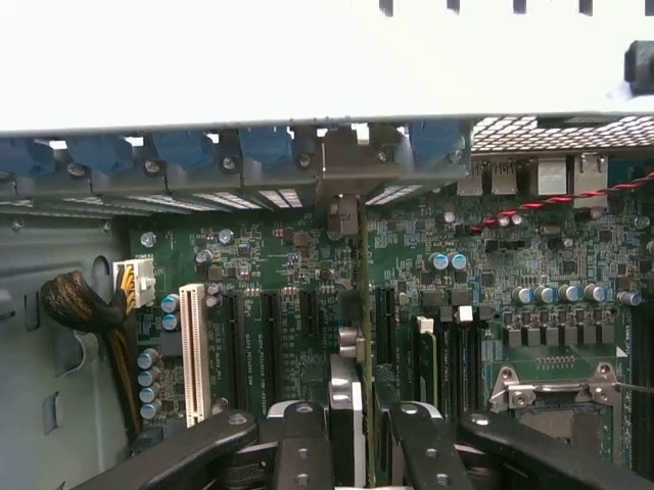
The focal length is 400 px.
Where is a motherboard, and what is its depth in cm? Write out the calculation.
Pixel: (505, 316)
Opposite edges: (156, 297), (631, 329)
Size in pixels = √((631 − 156)² + (329 − 297)²) = 476 px
Real size ≈ 26.5 cm
Distance = focal length × real size / size in pixels = 400 × 26.5 / 476 = 22.3 cm
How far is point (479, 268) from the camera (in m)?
0.22
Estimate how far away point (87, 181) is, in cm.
10.8
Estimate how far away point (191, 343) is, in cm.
20.7
